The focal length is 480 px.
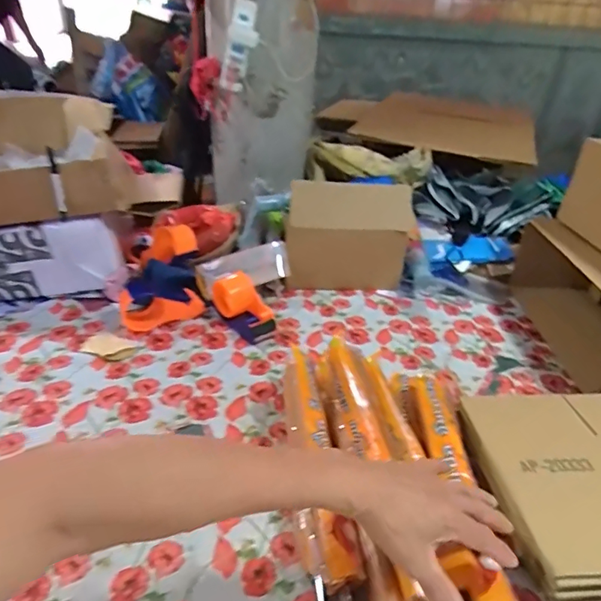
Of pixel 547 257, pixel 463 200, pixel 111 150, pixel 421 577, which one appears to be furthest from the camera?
pixel 463 200

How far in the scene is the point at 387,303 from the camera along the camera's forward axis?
1.036 metres

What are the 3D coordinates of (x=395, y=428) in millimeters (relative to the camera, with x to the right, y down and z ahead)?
(117, 157, 589)

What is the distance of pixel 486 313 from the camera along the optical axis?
3.335ft

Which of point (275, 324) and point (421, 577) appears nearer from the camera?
point (421, 577)

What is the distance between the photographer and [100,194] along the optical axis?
2.848ft

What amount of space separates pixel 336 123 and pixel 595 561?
5.296ft

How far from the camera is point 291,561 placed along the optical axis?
0.524 metres

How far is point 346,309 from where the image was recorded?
1.005 m

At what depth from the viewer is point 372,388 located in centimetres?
61.9

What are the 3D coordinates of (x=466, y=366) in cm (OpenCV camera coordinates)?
(29.5, 11.6, 85.0)

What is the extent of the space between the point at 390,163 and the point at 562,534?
1.036m

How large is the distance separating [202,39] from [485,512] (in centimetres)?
160.1

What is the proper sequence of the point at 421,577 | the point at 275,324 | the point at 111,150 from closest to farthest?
1. the point at 421,577
2. the point at 275,324
3. the point at 111,150

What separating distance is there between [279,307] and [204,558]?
0.549 m

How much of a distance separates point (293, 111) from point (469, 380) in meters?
0.927

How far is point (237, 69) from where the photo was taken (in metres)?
1.273

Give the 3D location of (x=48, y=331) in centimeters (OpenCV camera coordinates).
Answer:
(-45.8, 5.7, 87.2)

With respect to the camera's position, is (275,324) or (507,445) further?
(275,324)

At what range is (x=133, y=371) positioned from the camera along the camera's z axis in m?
0.788

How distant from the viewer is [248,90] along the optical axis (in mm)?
1300

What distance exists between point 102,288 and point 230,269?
263mm

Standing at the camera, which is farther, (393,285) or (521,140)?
(521,140)
